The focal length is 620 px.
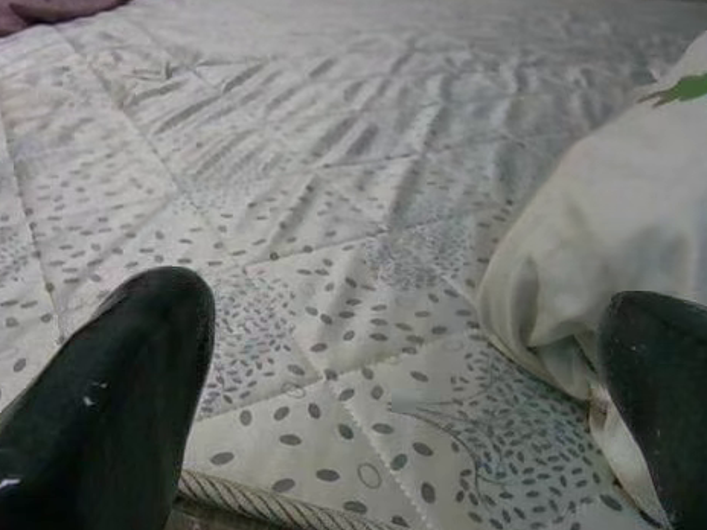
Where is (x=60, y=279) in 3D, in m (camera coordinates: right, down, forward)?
(-0.160, 0.008, 0.342)

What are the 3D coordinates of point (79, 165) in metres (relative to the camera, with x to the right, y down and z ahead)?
(-0.203, -0.074, 0.463)

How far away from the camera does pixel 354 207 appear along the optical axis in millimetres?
430

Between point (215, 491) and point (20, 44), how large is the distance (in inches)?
26.81

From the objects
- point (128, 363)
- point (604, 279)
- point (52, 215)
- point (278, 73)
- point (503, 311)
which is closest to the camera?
point (128, 363)

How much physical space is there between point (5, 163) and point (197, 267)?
8.26 inches

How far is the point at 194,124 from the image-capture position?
542 mm

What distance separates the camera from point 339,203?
43.3cm

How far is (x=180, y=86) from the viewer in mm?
627

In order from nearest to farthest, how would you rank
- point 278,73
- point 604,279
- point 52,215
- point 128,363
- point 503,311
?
point 128,363 < point 604,279 < point 503,311 < point 52,215 < point 278,73

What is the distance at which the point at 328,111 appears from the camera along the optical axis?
0.586 metres

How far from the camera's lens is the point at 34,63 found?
66.4 cm

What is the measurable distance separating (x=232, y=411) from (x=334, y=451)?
0.158 ft

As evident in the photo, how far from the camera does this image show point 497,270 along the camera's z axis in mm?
279

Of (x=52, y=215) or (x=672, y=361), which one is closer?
(x=672, y=361)

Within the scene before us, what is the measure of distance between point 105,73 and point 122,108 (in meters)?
0.111

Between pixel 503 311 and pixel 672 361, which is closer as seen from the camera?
pixel 672 361

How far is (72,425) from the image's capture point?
6.1 cm

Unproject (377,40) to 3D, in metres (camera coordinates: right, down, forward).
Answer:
(0.031, -0.299, 0.821)

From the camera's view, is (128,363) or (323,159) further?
(323,159)

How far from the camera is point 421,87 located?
2.190ft

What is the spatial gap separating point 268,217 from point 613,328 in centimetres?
33.0

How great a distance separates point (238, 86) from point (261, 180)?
223 millimetres
